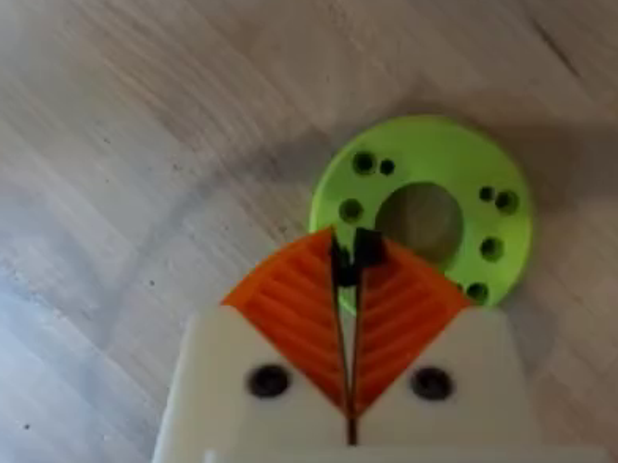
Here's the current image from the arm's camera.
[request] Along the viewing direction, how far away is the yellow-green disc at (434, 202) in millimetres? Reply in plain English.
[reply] I'd say 237 millimetres.
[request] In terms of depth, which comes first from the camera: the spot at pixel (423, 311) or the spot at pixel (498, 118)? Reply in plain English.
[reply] The spot at pixel (423, 311).
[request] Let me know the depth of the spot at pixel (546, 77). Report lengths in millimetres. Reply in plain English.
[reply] Around 233 millimetres.
